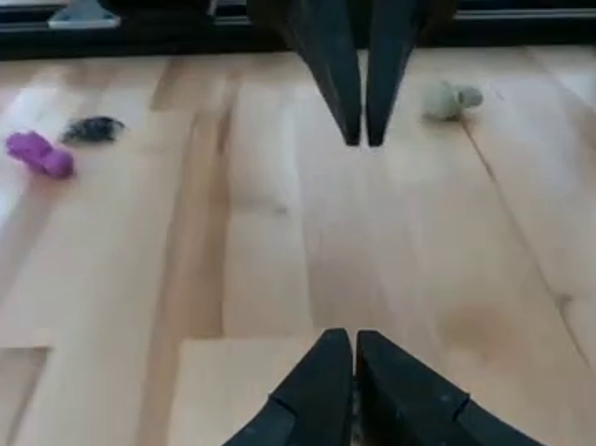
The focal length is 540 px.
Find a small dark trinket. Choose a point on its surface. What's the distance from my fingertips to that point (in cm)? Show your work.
Where the fingertips would meet: at (354, 353), depth ≈ 11.0 cm
Small dark trinket: at (90, 130), depth ≈ 29.3 cm
Forward = object depth − fingertip depth = 29.3 − 11.0 = 18.3 cm
Right of the fingertips ≈ -12.7 cm
Down from the fingertips ≈ -8.9 cm
Straight-line distance = √(forward² + right² + down²) = √(18.3² + (-12.7)² + (-8.9)²) = 24.0 cm
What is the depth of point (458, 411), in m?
0.070
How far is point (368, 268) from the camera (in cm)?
20.9
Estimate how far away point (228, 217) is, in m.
0.235
